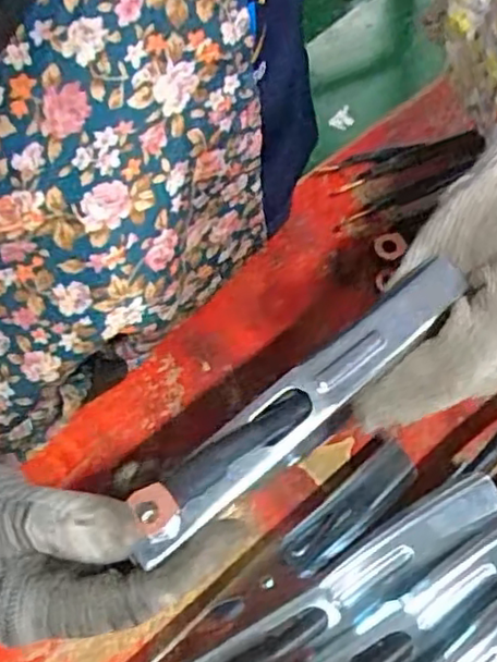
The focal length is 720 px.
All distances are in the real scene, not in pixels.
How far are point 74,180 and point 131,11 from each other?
51 mm

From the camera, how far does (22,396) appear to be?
0.864 feet

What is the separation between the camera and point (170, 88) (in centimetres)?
22.4

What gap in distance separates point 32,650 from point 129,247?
0.197 m

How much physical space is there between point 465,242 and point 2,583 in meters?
0.216

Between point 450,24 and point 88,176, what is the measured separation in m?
0.209

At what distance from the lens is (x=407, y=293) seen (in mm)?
294

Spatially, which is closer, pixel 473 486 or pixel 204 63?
pixel 204 63

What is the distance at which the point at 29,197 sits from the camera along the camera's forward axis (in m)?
0.220

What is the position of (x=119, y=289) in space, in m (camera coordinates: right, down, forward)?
(-0.044, -0.014, 0.248)

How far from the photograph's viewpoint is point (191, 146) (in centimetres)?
23.8

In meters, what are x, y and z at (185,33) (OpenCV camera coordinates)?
(-0.019, -0.088, 0.219)

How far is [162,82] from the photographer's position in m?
0.222

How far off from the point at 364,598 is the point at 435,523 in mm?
41

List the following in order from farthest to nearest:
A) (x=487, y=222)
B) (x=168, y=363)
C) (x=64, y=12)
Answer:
(x=168, y=363)
(x=487, y=222)
(x=64, y=12)

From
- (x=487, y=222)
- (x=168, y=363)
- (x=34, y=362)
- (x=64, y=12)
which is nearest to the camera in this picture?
(x=64, y=12)

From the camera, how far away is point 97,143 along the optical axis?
0.221m

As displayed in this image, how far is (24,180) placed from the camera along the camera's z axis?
21.5 cm

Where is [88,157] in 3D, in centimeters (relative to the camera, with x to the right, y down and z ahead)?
(-4.9, -5.3, 22.2)

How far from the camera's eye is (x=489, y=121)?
0.339 meters

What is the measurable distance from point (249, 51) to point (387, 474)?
0.209 metres

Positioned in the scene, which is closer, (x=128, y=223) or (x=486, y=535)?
(x=128, y=223)
